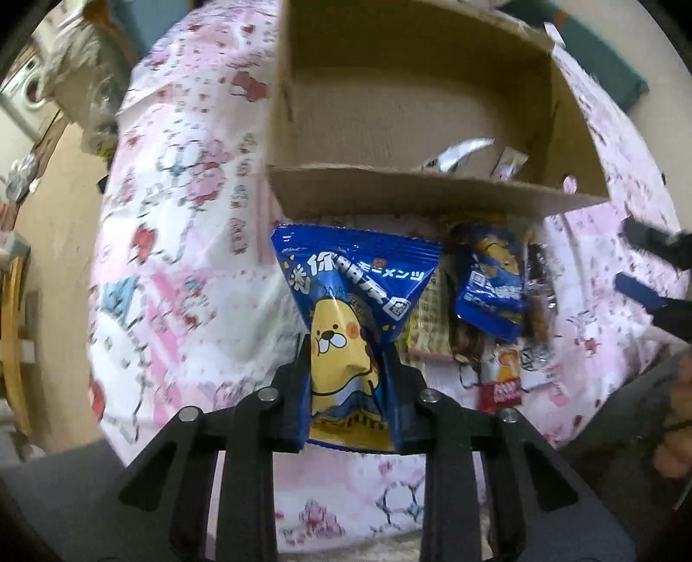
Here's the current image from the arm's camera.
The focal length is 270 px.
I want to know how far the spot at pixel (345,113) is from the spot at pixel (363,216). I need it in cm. 10.7 cm
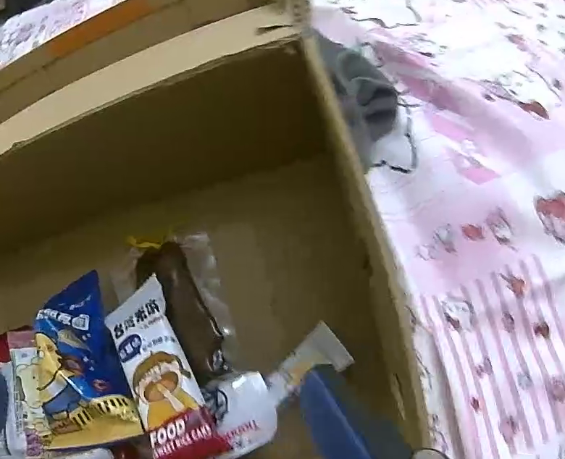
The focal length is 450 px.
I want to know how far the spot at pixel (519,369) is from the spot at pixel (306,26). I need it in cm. 19.9 cm
